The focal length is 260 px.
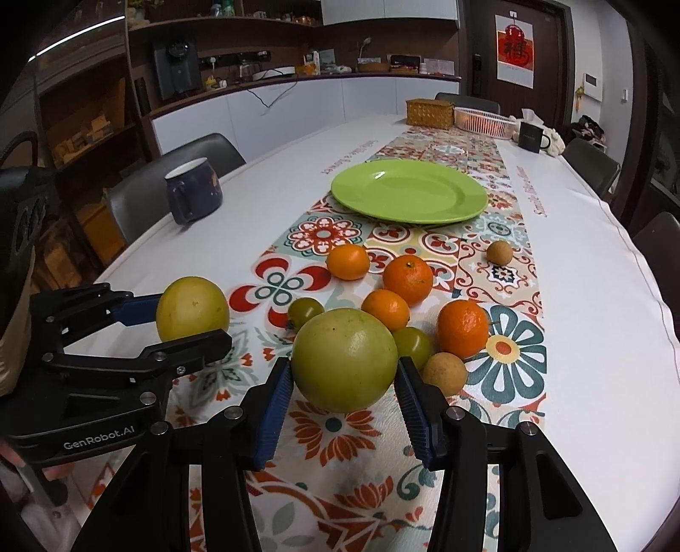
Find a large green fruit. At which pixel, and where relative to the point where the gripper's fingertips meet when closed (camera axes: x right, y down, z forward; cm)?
(344, 359), offset (-0.1, -1.2, -3.4)

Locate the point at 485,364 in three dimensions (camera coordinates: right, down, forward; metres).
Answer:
(0.102, 0.053, 0.165)

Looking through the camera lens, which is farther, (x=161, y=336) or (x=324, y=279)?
(x=324, y=279)

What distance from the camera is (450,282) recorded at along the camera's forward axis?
226mm

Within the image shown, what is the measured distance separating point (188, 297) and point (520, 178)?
0.59 m

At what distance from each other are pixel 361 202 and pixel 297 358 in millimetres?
263

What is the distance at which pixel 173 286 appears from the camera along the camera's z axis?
12.8 cm

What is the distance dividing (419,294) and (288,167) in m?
0.43

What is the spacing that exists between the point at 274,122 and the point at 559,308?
146.3cm

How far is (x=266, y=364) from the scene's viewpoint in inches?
7.19

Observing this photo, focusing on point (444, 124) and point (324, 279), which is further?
point (444, 124)

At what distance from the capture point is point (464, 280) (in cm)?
22.6

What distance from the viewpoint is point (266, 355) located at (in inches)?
7.40

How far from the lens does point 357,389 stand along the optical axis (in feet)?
0.32

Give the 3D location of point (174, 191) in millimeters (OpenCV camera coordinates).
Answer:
(-245, -145, 301)

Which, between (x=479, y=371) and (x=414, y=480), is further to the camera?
(x=479, y=371)

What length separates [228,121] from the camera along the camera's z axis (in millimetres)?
917

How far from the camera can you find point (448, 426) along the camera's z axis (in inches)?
2.71
